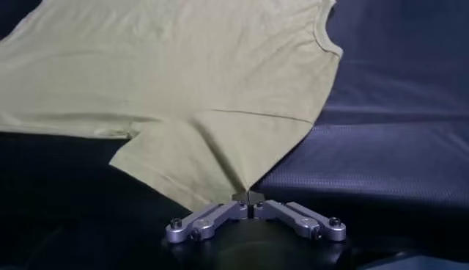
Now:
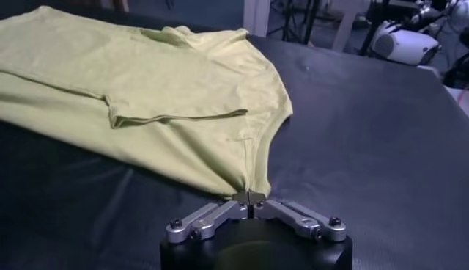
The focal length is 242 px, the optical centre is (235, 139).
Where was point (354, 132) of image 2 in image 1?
[386, 15]
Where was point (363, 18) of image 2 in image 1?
out of view
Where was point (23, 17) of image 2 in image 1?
out of view
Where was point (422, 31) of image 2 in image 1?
out of view
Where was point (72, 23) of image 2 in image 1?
out of view
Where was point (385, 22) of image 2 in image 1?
out of view
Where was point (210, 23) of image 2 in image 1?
out of view
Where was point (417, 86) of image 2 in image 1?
out of view
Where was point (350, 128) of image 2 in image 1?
[382, 12]
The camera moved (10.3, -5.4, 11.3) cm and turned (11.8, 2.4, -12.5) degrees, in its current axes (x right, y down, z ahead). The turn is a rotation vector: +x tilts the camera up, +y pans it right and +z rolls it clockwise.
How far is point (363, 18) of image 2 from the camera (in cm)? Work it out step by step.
In image 1: out of view, so can't triangulate
Depth ≈ 314.9 cm
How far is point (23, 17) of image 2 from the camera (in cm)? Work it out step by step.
In image 1: out of view, so can't triangulate
Depth ≈ 50.3 cm
